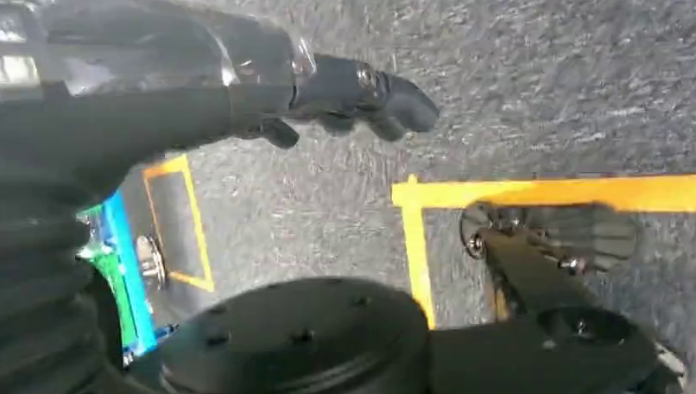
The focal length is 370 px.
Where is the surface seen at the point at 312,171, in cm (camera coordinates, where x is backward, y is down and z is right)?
(-56.7, -3.9, -5.5)

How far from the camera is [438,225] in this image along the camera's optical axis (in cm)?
43.3

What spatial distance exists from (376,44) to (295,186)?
9.70 inches

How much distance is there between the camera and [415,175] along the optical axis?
44.8 centimetres

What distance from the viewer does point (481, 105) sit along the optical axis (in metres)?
0.389

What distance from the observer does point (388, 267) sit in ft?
1.597

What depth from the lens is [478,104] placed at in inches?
15.37

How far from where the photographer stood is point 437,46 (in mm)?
415

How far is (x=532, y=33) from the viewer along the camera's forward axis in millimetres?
350

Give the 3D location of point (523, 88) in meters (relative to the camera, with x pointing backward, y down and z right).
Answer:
(-0.360, -0.106, 0.172)

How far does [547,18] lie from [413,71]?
14.7 cm

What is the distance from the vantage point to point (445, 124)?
0.417m

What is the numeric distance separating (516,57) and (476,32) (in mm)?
53

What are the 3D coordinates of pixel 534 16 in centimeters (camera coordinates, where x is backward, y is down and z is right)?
(-34.8, -17.1, 17.7)

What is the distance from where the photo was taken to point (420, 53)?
430mm

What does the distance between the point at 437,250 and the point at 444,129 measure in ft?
0.461

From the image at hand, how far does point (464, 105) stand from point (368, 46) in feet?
0.525

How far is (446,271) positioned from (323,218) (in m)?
0.207
